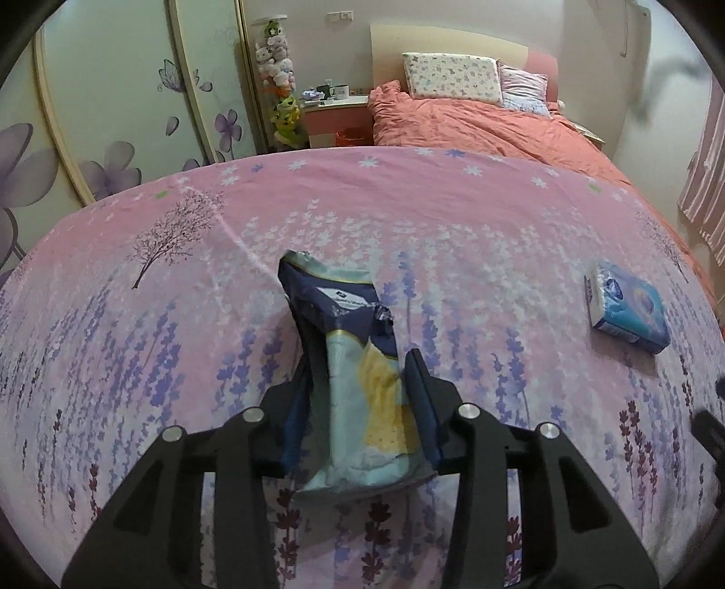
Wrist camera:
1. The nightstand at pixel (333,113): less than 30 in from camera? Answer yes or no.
No
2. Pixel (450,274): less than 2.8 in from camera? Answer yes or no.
No
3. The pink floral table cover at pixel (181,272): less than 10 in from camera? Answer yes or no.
Yes
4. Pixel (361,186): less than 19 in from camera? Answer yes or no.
Yes
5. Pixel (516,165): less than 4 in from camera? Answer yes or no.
No
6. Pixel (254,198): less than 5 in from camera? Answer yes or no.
No
